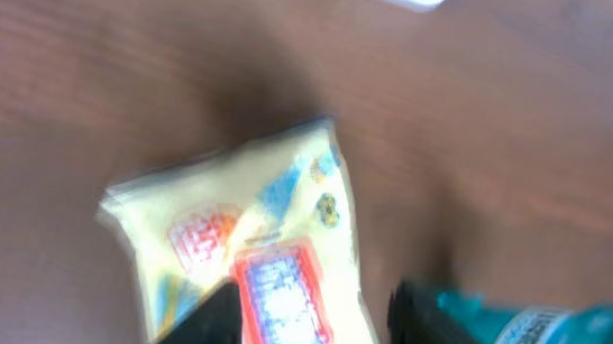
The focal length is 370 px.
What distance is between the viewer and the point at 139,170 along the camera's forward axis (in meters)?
0.207

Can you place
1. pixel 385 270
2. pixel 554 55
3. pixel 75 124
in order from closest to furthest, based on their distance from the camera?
pixel 75 124 < pixel 385 270 < pixel 554 55

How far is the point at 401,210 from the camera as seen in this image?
0.850 feet

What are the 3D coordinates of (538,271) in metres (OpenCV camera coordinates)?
(0.185, 0.080, 0.287)

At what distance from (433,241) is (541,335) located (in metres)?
0.100

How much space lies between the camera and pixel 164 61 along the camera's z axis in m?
0.230

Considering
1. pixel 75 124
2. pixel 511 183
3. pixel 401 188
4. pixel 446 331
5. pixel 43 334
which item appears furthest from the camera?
pixel 511 183

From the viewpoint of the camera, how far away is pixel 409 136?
280 mm

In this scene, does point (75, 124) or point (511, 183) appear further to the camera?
point (511, 183)

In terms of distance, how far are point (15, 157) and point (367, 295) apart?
0.213 metres

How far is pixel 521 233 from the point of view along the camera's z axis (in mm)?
292

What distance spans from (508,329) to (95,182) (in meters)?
0.227

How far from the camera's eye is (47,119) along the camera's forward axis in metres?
0.198

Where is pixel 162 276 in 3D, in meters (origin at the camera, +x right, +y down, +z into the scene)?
(-0.072, 0.052, 0.182)

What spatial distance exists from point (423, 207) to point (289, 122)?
0.381 ft

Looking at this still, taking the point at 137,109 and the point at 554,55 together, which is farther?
the point at 554,55

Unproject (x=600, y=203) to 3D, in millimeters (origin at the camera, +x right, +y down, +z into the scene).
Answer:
(276, 30, 336)

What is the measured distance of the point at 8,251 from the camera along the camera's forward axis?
0.176m

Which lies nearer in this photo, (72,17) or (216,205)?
(216,205)

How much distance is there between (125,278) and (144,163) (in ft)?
0.209

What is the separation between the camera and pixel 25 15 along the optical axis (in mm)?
209

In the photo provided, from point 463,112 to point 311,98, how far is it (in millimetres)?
138

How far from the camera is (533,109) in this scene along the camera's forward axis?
34.1 cm
